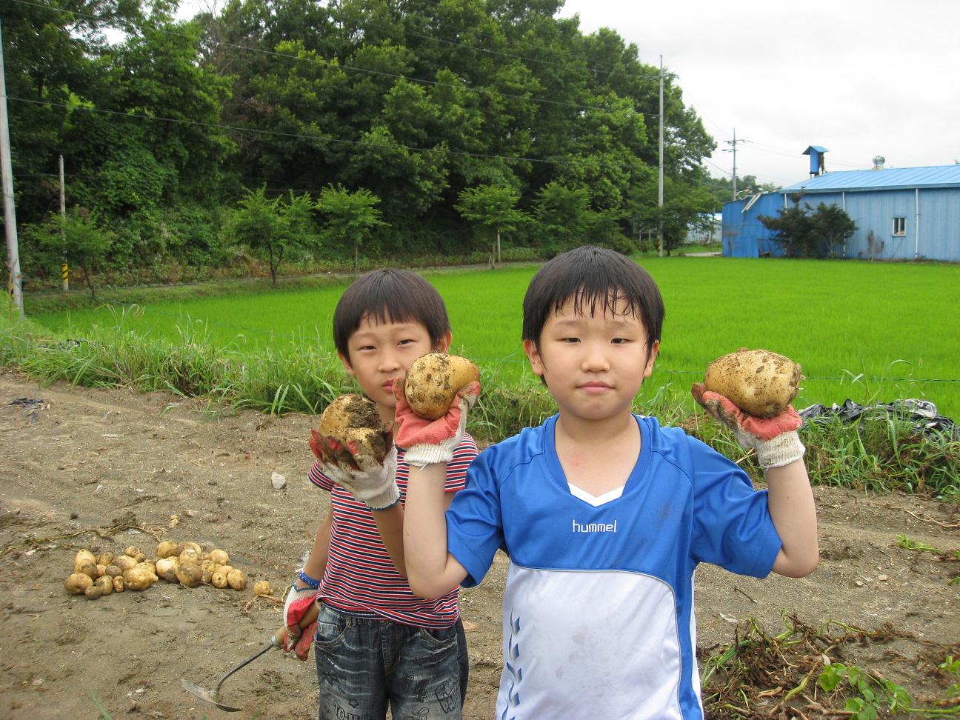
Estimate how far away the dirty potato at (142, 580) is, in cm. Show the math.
Opposite edges: (123, 578), (157, 578)
Real size ≈ 13.6 cm
Size in the image = 157 - 123 = 34 px
Focal length ≈ 790 px
Depth = focal length · real size / size in the image = 790 · 13.6 / 34 = 316.0 cm
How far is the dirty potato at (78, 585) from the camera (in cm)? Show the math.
Opposite edges: (64, 583), (93, 583)
Real size ≈ 11.4 cm
Size in the image = 93 - 64 = 29 px
Depth = focal length · real size / size in the image = 790 · 11.4 / 29 = 310.6 cm
